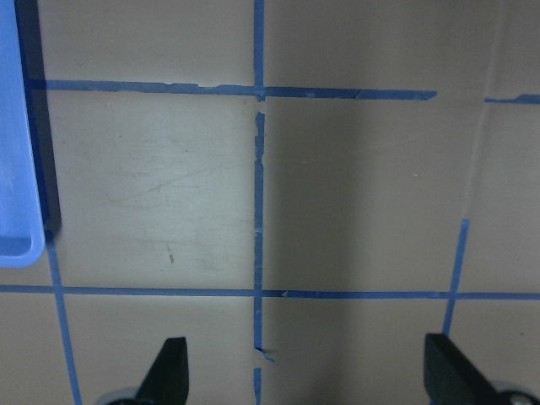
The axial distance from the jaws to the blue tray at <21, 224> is 283mm.
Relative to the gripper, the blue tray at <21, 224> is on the left.
